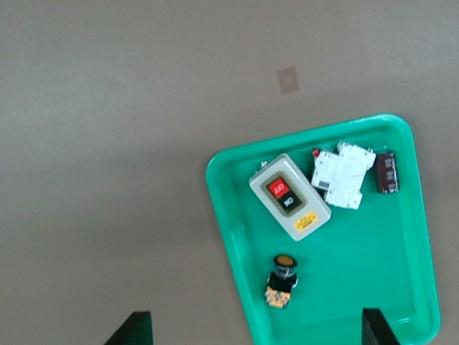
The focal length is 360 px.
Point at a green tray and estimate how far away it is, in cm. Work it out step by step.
Position in the image: (366, 260)
Edge pixels: (230, 263), (426, 224)
Apparent span = √((426 − 230)² + (263 − 224)²) = 200 px
Physical span ≈ 26.2 cm
Distance = focal length × physical span / apparent span = 360 × 26.2 / 200 = 47.2 cm
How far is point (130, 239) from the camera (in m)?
0.503
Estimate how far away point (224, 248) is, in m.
0.503
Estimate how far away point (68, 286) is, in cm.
52.4
